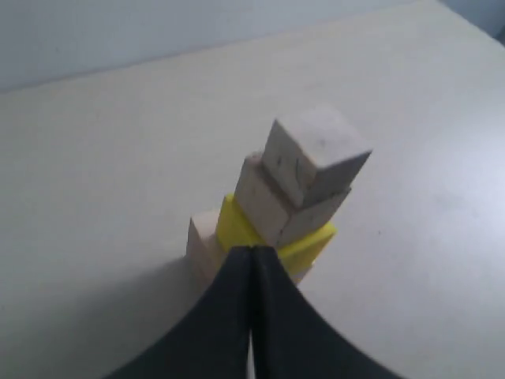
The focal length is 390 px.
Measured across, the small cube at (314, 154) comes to 0.050m.
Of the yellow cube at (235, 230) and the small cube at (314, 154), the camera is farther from the yellow cube.
